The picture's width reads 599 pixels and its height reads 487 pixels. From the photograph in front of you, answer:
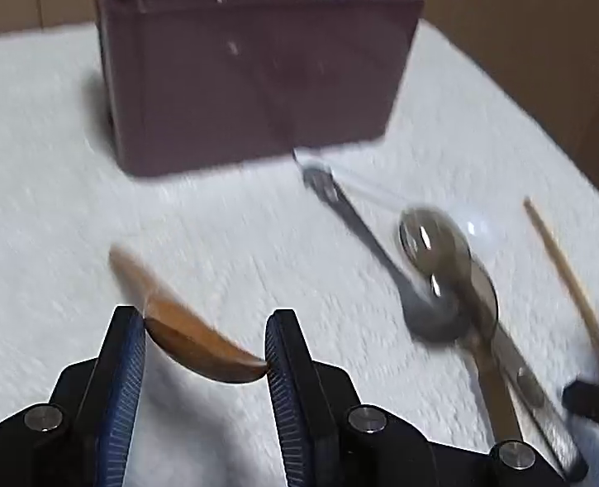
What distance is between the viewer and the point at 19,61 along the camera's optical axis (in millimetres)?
339

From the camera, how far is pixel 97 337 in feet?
0.66

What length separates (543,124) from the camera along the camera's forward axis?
738mm

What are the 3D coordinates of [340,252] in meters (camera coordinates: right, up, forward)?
(0.021, -0.005, 0.260)

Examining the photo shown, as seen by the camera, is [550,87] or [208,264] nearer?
[208,264]

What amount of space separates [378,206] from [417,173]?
46 millimetres

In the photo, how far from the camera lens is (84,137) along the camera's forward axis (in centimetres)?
28.7

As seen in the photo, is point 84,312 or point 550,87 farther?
point 550,87

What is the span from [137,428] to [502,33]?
1.997 ft

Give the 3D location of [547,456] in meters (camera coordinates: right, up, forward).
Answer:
(0.116, -0.097, 0.197)

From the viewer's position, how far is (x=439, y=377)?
8.60 inches

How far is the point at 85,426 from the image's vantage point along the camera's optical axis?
70 millimetres

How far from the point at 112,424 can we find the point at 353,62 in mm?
246

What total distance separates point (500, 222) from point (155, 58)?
0.22 m

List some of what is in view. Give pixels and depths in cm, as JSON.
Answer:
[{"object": "brown wooden spoon", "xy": [192, 346], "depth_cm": 13.1}]

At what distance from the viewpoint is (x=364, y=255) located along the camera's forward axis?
261mm

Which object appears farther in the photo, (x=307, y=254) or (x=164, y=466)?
(x=307, y=254)

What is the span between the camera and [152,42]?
21.1 cm
